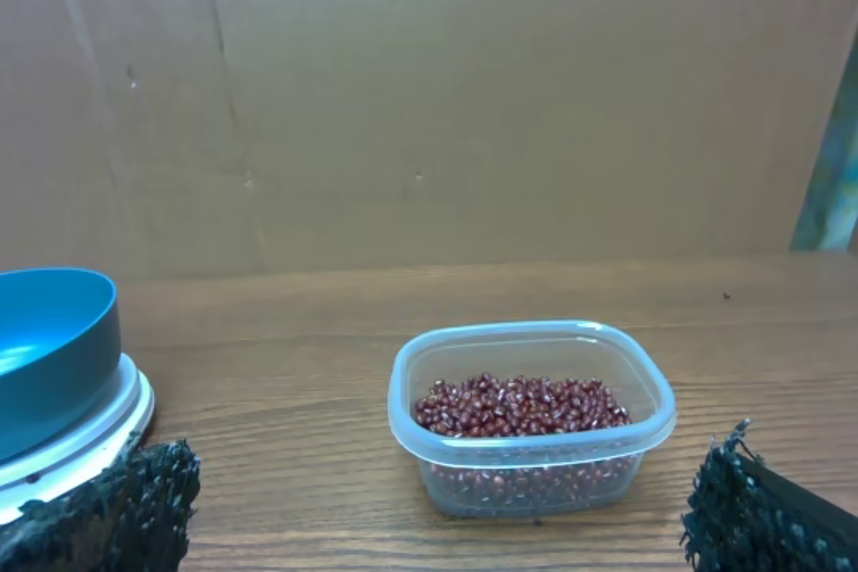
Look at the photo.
Input: To set a cup down right next to the blue bowl located at column 32, row 318, which side of the image should it go on, right or left?
Output: Left
Input: To back away from the scale located at column 43, row 474, should the gripper move toward the right or left side of the image?
Output: Right
